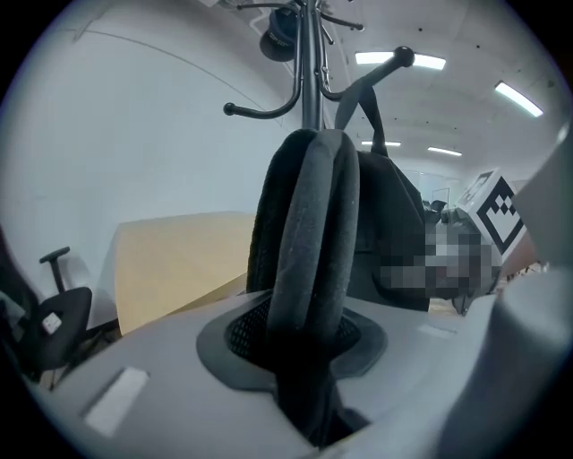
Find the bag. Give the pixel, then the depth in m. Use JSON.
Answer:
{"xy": [308, 241], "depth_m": 0.071}

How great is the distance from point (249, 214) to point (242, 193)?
0.467 meters

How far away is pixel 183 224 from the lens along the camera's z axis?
62.7 cm

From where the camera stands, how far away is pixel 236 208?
1.398 m

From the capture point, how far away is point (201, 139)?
90.1cm

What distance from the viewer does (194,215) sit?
0.913m

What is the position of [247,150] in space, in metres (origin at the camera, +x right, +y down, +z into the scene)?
(-0.461, -0.875, 1.374)

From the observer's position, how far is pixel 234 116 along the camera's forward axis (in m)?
1.104

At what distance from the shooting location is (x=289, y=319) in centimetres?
6.8

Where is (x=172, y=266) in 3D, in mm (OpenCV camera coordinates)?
(-262, 90, 244)

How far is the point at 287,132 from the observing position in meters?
2.007

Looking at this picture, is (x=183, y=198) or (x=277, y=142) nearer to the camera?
(x=183, y=198)

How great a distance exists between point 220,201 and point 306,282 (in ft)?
4.403

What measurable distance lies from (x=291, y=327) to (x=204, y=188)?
1.270m

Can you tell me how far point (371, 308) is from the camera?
6.7cm

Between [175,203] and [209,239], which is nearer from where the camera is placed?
[209,239]

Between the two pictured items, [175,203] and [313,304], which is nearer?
[313,304]

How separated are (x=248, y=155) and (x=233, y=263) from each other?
1.456 metres
